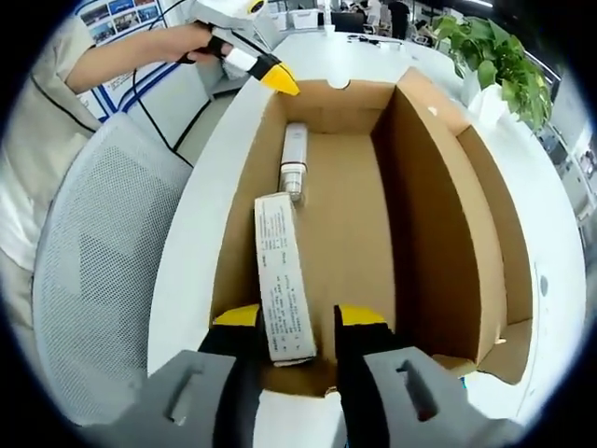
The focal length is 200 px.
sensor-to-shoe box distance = 12.5 cm.
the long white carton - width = 2.7 cm.
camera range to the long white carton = 11.7 cm.
